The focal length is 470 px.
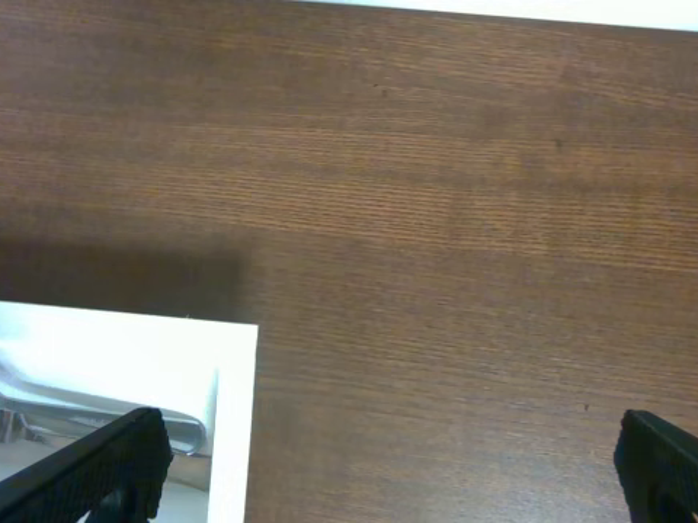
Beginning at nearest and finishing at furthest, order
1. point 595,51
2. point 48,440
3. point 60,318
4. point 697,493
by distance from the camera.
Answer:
point 697,493 → point 60,318 → point 595,51 → point 48,440

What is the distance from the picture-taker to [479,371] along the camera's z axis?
0.275 m

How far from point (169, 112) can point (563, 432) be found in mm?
315

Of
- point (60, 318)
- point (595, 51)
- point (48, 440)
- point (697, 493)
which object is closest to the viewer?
point (697, 493)

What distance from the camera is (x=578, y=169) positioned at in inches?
10.89

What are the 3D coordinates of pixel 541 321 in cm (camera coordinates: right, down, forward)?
(11.5, 3.6, 27.2)

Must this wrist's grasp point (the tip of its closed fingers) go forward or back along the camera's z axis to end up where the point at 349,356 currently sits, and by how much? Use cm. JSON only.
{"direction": "forward", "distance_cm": 19.2}

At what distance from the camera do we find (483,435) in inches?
10.68

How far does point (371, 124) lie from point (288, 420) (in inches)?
7.46

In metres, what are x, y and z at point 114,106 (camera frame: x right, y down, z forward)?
(-0.153, -0.102, 0.321)

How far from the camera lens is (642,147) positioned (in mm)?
272

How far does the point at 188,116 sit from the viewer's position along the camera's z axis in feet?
1.029

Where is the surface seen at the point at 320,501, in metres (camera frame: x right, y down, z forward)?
(-0.016, 0.143, 0.281)

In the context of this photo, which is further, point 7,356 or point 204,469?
point 7,356

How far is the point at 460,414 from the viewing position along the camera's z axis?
0.274 m

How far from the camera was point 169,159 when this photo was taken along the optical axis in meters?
0.313

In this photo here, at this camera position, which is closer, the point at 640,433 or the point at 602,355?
the point at 640,433

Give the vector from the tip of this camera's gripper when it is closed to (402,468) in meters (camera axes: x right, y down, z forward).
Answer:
(0.024, 0.088, 0.182)

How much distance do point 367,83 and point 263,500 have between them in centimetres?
26.4

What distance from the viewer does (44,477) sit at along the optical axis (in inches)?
2.71

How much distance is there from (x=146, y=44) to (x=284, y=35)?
9.3 cm

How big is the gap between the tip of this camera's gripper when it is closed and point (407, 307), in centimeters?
19.2

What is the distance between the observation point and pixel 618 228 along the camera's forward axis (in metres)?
0.270

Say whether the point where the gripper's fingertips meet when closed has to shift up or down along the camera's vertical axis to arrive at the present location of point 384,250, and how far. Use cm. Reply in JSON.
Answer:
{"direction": "up", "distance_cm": 4.1}

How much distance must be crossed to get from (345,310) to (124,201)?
159 mm

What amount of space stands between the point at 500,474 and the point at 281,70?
11.15 inches

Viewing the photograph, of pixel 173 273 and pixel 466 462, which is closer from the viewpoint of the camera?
pixel 466 462
